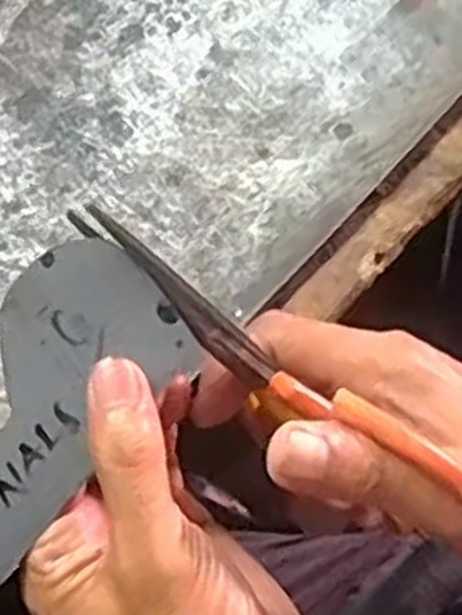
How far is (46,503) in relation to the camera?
0.968 ft

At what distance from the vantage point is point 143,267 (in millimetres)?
300

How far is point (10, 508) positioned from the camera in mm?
291

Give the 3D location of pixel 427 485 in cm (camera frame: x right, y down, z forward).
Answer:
(5.9, 5.3, 29.0)

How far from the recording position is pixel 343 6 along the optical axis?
43.0 centimetres

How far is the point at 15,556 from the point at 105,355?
0.067m

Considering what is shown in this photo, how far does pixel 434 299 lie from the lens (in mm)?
724

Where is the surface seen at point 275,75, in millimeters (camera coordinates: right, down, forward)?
(20, -104, 423)

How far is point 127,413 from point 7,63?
218mm

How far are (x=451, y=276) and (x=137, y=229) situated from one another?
0.376 metres

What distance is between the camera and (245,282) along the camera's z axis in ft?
1.306

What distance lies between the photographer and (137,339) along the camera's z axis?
300 millimetres

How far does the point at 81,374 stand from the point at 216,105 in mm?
173

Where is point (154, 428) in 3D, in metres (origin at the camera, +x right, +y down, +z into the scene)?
(-0.023, 0.036, 0.286)

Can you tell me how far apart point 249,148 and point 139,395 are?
0.535 feet

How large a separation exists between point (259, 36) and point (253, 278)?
0.377ft

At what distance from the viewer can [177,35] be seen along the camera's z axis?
1.417ft

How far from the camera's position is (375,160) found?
0.407 metres
